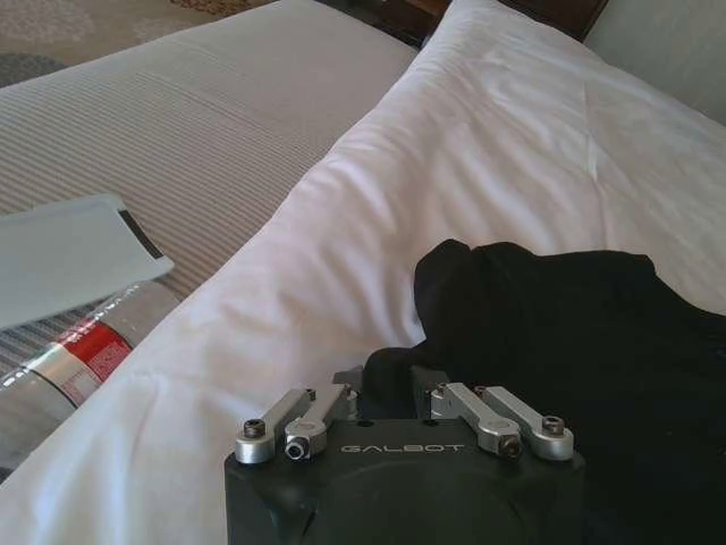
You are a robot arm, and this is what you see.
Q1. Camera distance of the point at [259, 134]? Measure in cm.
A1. I'd estimate 73.0 cm.

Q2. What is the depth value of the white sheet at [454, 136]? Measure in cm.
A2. The depth is 55.4 cm.

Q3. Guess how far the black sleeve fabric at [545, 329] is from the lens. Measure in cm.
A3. Somewhere near 33.0 cm.

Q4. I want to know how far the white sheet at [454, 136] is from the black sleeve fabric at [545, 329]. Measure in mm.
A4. Somewhere around 311 mm.

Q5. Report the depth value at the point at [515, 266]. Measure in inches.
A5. It's about 14.6 in away.

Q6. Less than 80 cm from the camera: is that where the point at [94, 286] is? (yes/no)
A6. yes

